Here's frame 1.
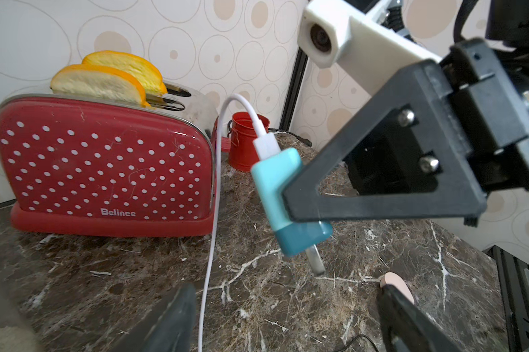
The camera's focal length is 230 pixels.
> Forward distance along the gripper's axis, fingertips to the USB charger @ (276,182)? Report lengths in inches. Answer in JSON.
{"result_in": 1.2}
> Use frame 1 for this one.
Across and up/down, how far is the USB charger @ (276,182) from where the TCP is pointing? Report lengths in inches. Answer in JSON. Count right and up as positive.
{"right_in": -0.2, "up_in": 1.3}
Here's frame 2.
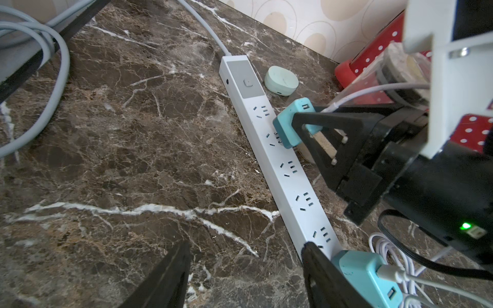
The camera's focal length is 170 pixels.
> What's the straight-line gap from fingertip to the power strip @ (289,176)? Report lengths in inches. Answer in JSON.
{"result_in": 5.5}
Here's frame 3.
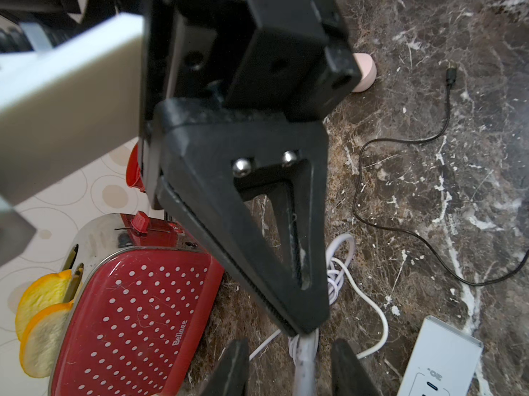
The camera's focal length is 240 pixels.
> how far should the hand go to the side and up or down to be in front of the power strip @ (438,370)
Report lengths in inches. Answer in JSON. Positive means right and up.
{"right_in": 5.0, "up_in": -4.5}
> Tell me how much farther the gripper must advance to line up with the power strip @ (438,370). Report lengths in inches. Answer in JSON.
{"result_in": 2.4}
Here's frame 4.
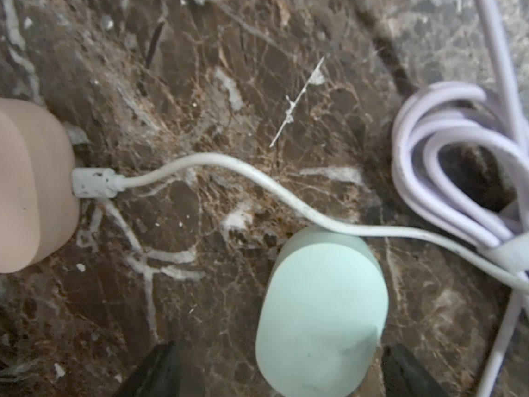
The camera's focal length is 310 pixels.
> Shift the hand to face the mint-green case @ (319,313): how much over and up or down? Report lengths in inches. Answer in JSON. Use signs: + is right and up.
{"right_in": 0.5, "up_in": 0.2}
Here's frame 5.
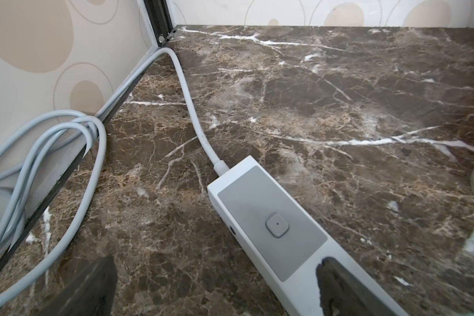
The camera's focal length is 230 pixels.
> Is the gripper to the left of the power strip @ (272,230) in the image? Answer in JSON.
{"result": true}
